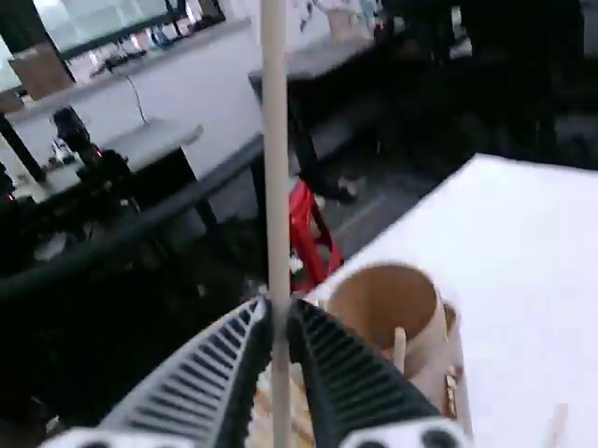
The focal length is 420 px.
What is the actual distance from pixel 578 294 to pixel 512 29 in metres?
1.394

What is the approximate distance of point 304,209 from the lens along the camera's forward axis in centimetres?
159.3

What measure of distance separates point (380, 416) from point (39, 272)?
51.4cm

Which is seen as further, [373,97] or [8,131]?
[373,97]

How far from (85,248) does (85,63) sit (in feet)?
6.633

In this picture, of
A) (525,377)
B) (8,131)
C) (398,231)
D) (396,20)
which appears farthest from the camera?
(396,20)

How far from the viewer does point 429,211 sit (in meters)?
0.666

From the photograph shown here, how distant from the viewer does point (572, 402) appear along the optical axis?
36.3 centimetres

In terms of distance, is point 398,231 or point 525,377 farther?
point 398,231

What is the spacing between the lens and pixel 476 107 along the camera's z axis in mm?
1876

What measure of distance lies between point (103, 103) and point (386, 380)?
223.4cm

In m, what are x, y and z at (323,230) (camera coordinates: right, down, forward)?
(0.104, 0.020, 1.806)

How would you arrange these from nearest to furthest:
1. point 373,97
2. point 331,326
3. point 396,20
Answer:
point 331,326 → point 396,20 → point 373,97

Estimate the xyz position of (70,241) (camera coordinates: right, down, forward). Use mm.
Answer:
(-744, 52, 1376)

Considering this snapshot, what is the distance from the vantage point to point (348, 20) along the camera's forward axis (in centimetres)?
237.1

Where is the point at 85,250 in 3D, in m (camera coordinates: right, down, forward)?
(-0.251, 0.030, 0.496)

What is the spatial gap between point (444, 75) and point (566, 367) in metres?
1.782

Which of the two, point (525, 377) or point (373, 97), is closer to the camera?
point (525, 377)

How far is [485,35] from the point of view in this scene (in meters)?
1.624

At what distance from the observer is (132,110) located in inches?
82.33

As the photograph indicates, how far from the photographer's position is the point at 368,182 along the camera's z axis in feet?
8.110

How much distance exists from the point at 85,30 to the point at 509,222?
226.0 centimetres

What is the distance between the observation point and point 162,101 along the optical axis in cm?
215.4
